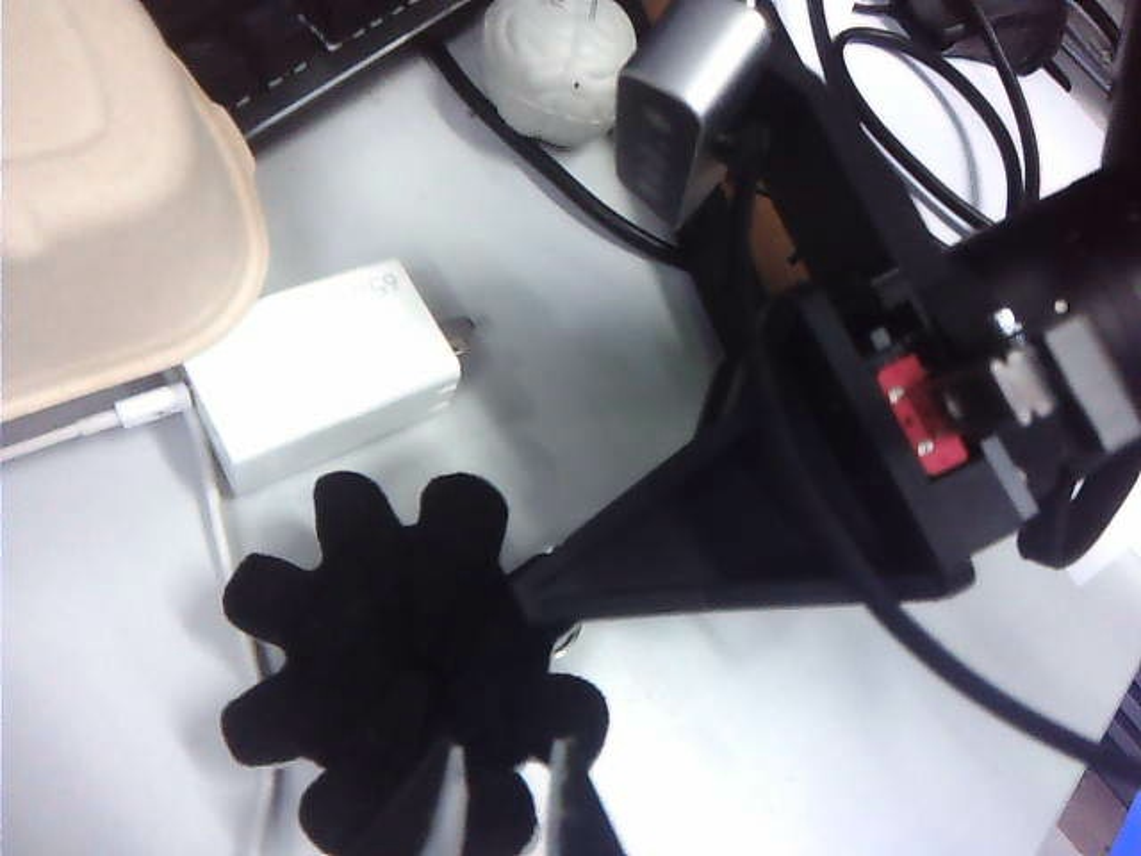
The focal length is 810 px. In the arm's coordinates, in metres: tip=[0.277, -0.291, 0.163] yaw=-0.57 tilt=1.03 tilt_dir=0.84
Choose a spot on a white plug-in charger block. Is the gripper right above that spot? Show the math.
White plug-in charger block: pixel (343, 357)
Where the gripper would land: (405, 818)
Error right in the image: about -0.034 m
Error up in the image: about 0.111 m
Image right, in the arm's axes = (cos(yaw), sin(yaw)) = (cos(-0.57), sin(-0.57)) = (0.842, -0.540)
Image up, in the arm's axes = (-sin(yaw), cos(yaw)) = (0.540, 0.842)
Move = error right * image right + error up * image up = -0.034 * (0.842, -0.540) + 0.111 * (0.540, 0.842) = (0.031, 0.112) m
Goal = tip + move = (0.277, -0.291) + (0.031, 0.112) = (0.308, -0.179) m
Distance to move = sqrt(0.031^2 + 0.112^2) = 0.116 m
Lined up (within 0.02 m)? 0.116 >= 0.02, so no
